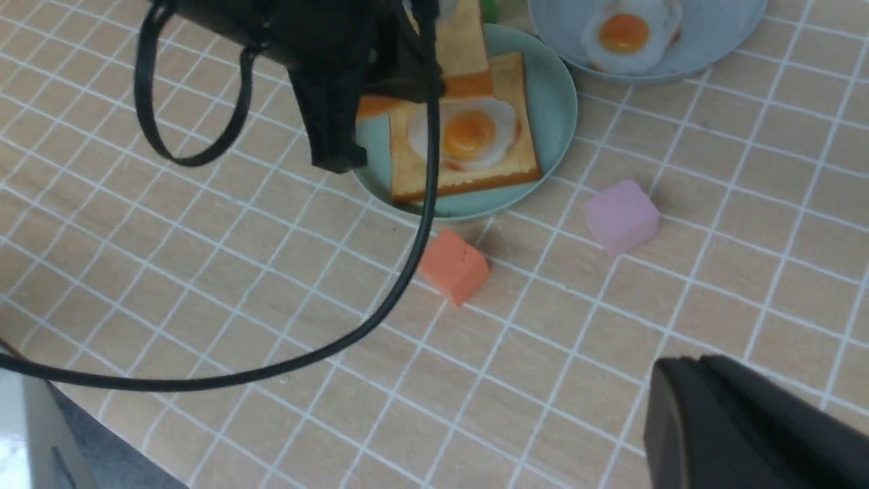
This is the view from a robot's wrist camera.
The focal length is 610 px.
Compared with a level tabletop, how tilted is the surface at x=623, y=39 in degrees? 13
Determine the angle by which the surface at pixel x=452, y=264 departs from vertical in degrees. 88
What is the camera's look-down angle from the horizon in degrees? 61
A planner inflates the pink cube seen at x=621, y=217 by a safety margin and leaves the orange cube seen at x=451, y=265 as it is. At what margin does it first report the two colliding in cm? 7.4
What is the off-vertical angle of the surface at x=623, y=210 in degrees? 89
